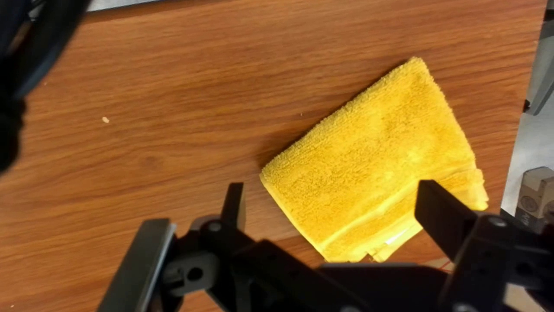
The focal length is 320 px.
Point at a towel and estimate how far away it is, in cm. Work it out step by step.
Pixel: (359, 160)
Opposite edges: (294, 227), (460, 126)
Apparent size = sqrt((460 - 294)^2 + (227 - 126)^2) = 194 px
Actual size ≈ 18.8 cm
Depth = focal length * actual size / apparent size = 320 * 18.8 / 194 = 31.0 cm
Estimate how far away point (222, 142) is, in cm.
29.6
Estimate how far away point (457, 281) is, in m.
0.079
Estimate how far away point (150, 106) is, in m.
0.270
